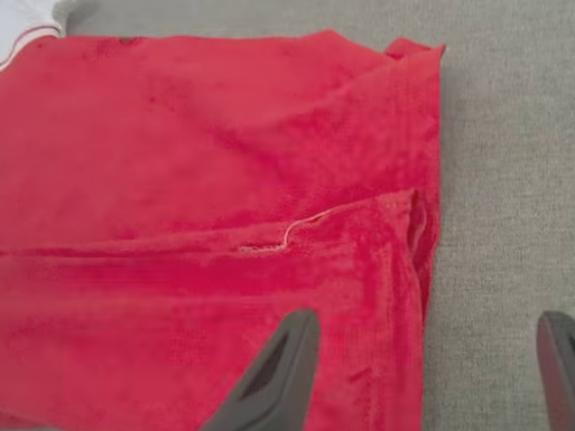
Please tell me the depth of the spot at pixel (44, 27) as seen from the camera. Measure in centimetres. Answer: 40.1 cm
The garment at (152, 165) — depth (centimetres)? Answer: 29.8 cm
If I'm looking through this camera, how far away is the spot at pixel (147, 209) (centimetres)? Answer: 28.1 cm
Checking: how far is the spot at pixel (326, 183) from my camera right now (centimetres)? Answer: 23.0 cm
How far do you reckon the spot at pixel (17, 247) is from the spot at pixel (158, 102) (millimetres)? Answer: 101 mm
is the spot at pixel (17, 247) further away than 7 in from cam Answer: yep
